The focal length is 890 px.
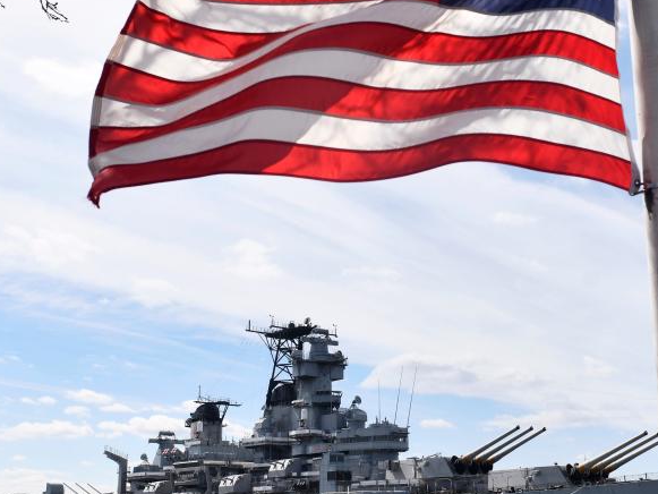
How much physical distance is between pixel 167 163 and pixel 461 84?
5.51 feet

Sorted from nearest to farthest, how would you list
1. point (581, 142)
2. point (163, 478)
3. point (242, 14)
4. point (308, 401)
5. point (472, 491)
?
point (581, 142)
point (242, 14)
point (472, 491)
point (308, 401)
point (163, 478)

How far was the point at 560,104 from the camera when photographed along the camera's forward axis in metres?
4.48

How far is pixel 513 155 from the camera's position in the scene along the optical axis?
4.51 metres

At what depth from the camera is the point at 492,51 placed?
15.5ft

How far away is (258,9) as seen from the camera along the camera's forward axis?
5183 mm

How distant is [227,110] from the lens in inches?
203

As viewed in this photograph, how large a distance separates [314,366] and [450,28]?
6256cm

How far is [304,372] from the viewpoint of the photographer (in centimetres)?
6659

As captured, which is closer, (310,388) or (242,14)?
(242,14)

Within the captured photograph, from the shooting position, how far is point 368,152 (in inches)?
194

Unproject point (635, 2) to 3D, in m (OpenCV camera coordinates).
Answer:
(1.30, -1.05, 3.66)

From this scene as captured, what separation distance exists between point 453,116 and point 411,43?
1.84 ft

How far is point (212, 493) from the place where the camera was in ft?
230

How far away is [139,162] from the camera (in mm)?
5118

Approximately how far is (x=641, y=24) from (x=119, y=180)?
291cm

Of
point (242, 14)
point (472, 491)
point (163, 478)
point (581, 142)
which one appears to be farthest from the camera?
point (163, 478)

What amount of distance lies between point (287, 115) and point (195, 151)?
0.54 meters

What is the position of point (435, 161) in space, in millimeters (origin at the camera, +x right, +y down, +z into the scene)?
(561, -453, 4672)

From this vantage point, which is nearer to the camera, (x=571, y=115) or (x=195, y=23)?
(x=571, y=115)

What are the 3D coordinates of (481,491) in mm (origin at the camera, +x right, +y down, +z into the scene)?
(8986, 14403, 51777)

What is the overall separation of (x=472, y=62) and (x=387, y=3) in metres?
0.63

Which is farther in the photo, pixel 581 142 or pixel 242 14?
pixel 242 14
